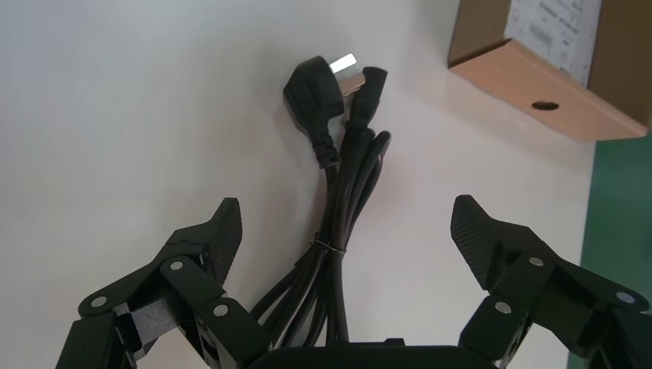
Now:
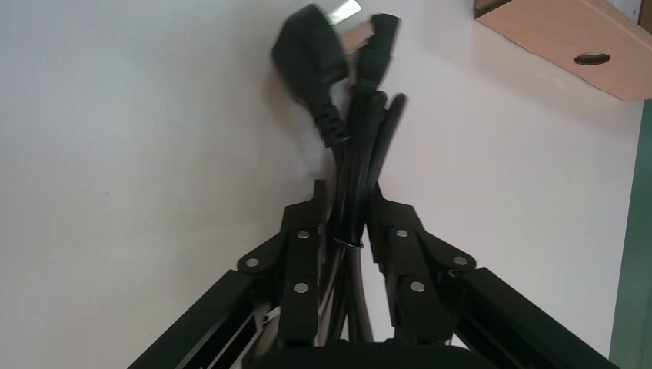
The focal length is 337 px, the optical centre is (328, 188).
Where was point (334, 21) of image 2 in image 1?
[335, 70]
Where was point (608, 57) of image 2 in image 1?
[557, 105]
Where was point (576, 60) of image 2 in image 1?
[533, 105]
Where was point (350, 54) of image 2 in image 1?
[346, 96]
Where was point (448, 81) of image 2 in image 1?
[425, 118]
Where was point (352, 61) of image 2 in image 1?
[347, 101]
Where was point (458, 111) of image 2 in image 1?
[433, 143]
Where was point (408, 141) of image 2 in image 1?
[390, 165]
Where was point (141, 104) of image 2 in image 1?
[177, 125]
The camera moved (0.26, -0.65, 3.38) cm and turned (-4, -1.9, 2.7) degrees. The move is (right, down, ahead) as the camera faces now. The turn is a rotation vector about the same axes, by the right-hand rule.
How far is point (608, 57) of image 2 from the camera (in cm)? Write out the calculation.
In image 1: (557, 105)
Lens distortion: small
Corrected for the turn = (557, 105) rotated by (4, 1.9, -2.7) degrees = (574, 66)
Parallax in x = 574 - 608 = -34 px
Pixels from centre = 574 - 328 = 246 px
Depth = (focal length * move right - pixels from centre * move ahead) / parallax = (337 * 0.26 - 246 * 3.38) / (-34) = (87.62 - 831.48) / (-34) = -743.86 / (-34) = 21.9 cm
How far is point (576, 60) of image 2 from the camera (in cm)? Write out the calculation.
In image 1: (533, 105)
Lens distortion: small
Corrected for the turn = (533, 105) rotated by (4, 1.9, -2.7) degrees = (548, 67)
Parallax in x = 548 - 576 = -28 px
Pixels from centre = 548 - 328 = 220 px
Depth = (focal length * move right - pixels from centre * move ahead) / parallax = (337 * 0.26 - 220 * 3.38) / (-28) = (87.62 - 743.6) / (-28) = -655.98 / (-28) = 23.4 cm
